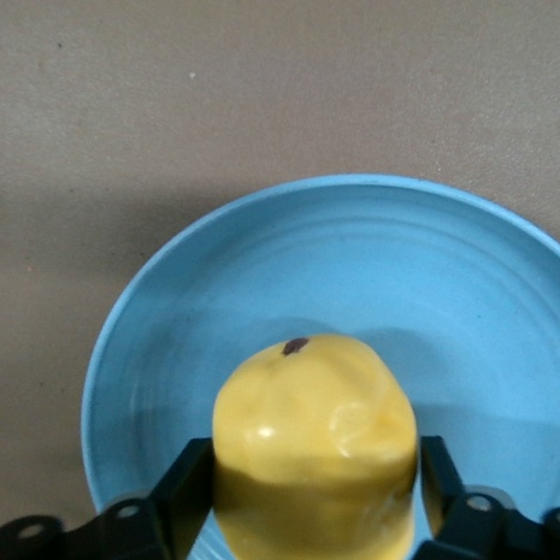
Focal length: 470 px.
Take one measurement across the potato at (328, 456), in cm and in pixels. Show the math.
True size ≈ 6.0 cm
Edges: (214, 456), (418, 456)
Apparent size = 418 − 214 = 204 px
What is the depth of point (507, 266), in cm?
15.3
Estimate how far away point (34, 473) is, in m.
0.199
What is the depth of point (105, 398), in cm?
16.8
